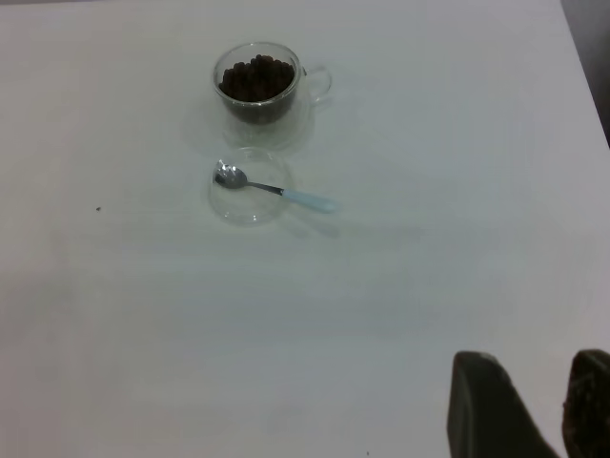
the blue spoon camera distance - 57.3cm.
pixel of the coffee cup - [259, 91]
